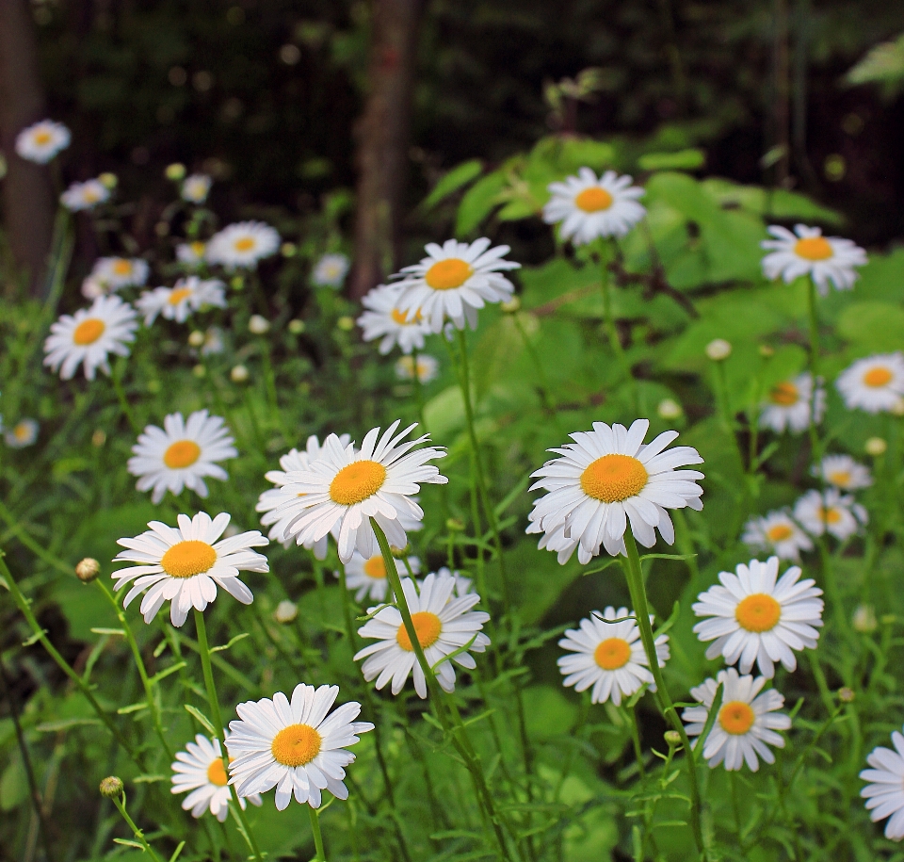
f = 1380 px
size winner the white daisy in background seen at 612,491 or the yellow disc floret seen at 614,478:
the white daisy in background
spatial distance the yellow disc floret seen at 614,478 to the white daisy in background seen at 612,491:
0.004 m
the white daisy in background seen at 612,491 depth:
0.373 m
